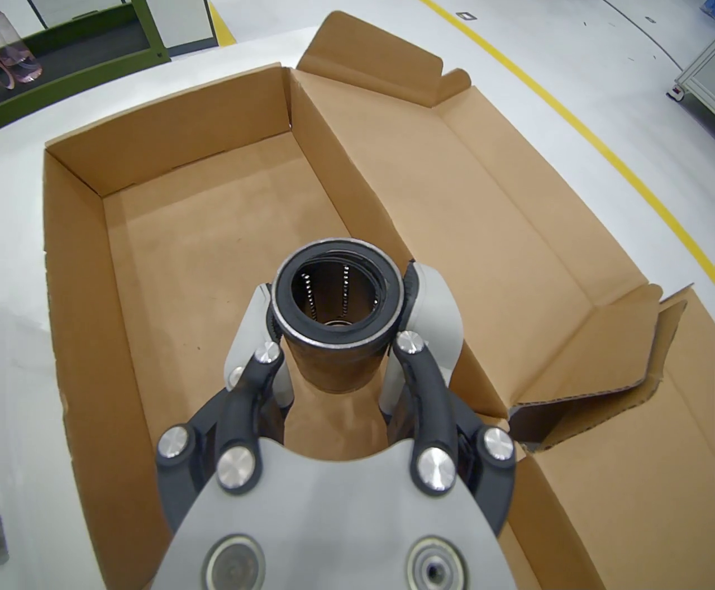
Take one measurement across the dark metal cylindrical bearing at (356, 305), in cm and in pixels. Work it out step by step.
True span: about 5.0 cm
Opposite edges: (286, 338), (403, 284)
Apparent span = sqrt((403 - 286)^2 + (338 - 284)^2) = 129 px
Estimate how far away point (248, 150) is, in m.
0.275
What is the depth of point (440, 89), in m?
0.315
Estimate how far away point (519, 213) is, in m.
0.282
